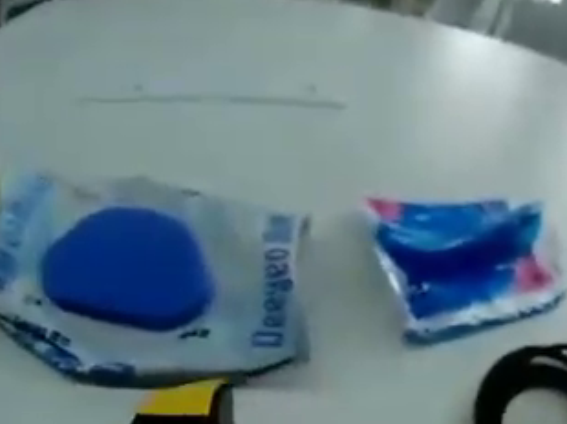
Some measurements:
- How far away does the white table @ (x=353, y=81) sit from the point where this was shot in metres?
- Approximately 0.464 m.
- How far is pixel (x=375, y=181) from me, looking through this camera in metres?
- Approximately 0.307 m.
- Is pixel (x=183, y=421) less than 0.22 m out from the lens? Yes or no?
- Yes.
